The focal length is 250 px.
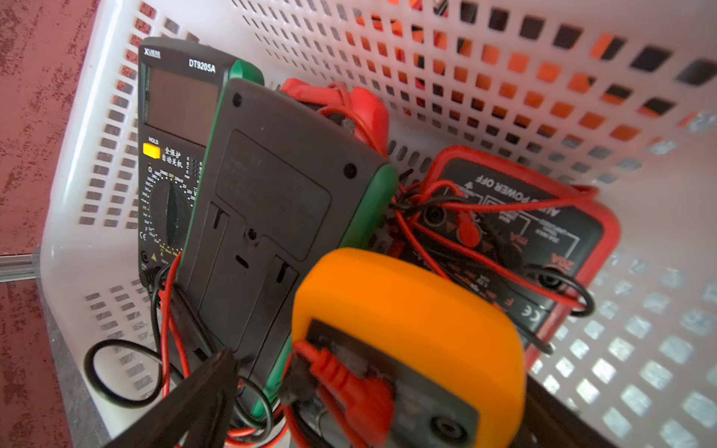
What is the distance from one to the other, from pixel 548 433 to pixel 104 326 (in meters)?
0.257

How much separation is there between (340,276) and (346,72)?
14.2 cm

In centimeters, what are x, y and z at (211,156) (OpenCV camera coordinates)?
(-6.7, -2.7, 11.8)

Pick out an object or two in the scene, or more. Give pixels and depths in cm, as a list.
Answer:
- red leads (165,329): 13.1 cm
- basket (65,232): 19.3 cm
- orange multimeter (407,303): 6.6 cm

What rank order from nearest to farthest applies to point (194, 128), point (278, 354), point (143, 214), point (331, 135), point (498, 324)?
point (498, 324) → point (331, 135) → point (278, 354) → point (194, 128) → point (143, 214)

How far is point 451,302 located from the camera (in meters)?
0.065

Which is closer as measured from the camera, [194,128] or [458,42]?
[458,42]

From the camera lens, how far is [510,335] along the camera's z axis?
0.064 meters

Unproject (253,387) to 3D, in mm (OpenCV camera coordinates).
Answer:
(-49, 75, 120)

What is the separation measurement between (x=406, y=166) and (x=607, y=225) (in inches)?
4.32

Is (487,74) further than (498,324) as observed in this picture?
Yes

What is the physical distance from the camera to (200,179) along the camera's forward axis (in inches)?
4.82

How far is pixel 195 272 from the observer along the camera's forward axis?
0.130 meters

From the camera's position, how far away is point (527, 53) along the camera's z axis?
0.087m

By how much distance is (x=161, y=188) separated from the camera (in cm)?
17.3

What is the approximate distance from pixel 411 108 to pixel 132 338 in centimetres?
24.2

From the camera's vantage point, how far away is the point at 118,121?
0.189 m

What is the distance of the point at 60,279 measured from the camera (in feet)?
0.642
